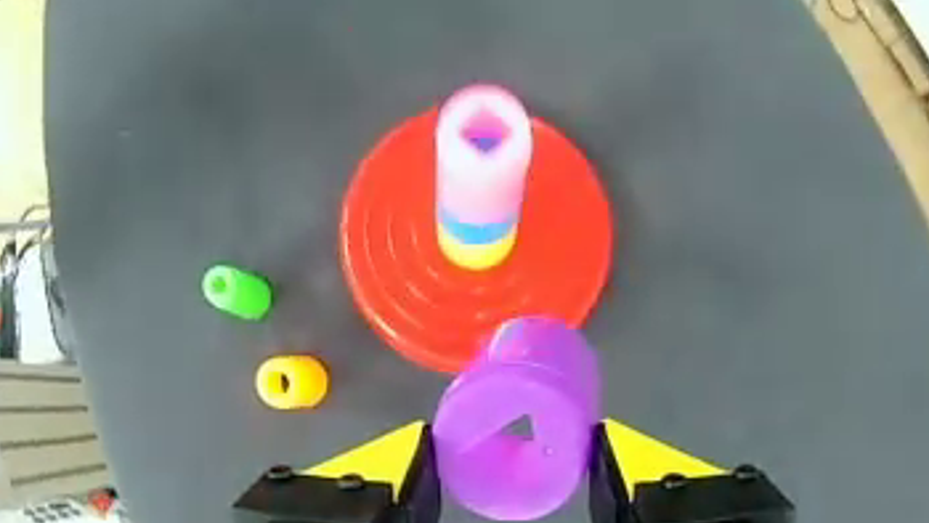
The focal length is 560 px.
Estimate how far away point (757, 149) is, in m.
0.399
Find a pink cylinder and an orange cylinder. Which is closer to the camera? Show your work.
Pink cylinder: pixel (487, 155), depth ≈ 20.2 cm
Orange cylinder: pixel (290, 383), depth ≈ 27.5 cm
Depths: 20.2 < 27.5
Closer: pink cylinder
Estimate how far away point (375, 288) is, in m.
0.324
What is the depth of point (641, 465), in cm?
9.8
